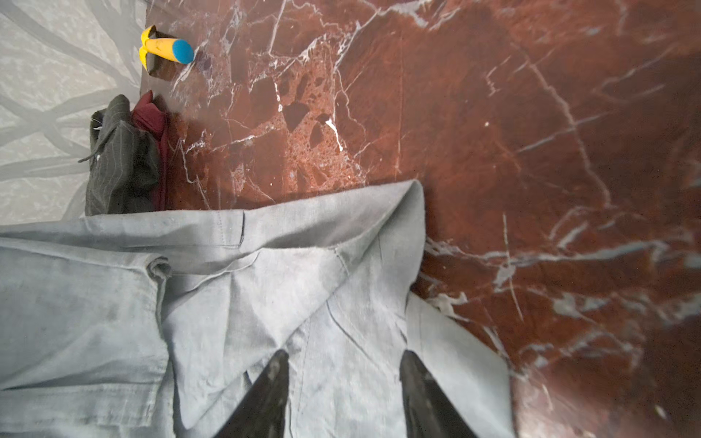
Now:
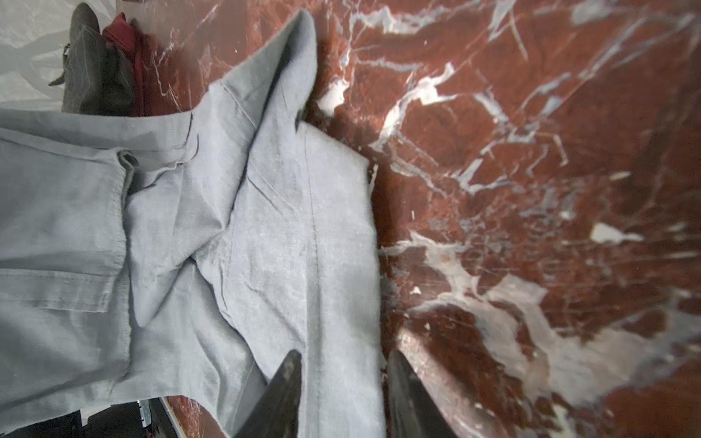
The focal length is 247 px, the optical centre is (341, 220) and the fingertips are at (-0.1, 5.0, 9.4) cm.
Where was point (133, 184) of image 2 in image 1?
[170, 292]
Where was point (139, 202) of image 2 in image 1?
[180, 309]
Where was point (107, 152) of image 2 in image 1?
[141, 260]
